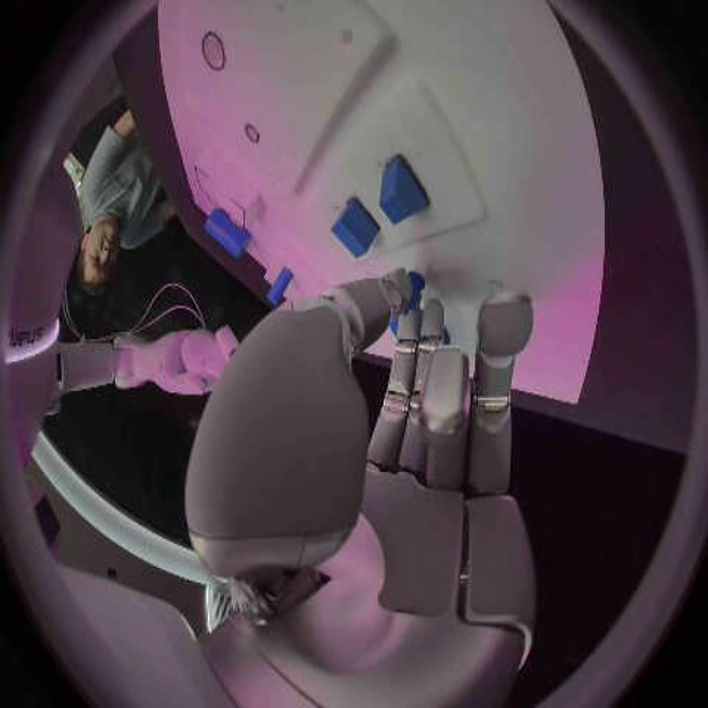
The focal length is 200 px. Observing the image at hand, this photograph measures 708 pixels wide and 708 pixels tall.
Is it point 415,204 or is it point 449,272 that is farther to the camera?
point 449,272

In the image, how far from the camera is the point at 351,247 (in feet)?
0.343

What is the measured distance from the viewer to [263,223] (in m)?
0.189

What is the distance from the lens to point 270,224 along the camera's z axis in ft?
0.598

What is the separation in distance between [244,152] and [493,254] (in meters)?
0.170

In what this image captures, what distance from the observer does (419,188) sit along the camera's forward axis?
73 millimetres

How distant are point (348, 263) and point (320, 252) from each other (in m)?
0.031

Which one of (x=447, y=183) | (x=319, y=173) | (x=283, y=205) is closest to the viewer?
(x=447, y=183)

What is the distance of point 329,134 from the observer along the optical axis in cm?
7.6

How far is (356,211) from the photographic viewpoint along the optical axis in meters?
0.097

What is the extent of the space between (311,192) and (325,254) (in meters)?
0.060

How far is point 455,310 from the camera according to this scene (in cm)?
13.4

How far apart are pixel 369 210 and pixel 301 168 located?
46 millimetres

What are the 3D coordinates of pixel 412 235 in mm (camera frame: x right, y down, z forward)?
(29, -50, 96)

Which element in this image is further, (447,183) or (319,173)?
(319,173)

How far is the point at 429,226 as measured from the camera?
8.6cm

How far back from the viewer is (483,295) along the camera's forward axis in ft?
0.352

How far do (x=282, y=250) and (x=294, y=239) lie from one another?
0.041 metres

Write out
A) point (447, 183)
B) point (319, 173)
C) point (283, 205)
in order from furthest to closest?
1. point (283, 205)
2. point (319, 173)
3. point (447, 183)

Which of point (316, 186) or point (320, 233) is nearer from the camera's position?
point (316, 186)

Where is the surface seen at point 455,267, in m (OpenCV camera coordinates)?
(0.058, -0.041, 0.105)

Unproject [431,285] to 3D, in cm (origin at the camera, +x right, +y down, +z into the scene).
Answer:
(5.2, -3.8, 13.0)

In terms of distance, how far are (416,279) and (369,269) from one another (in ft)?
0.181
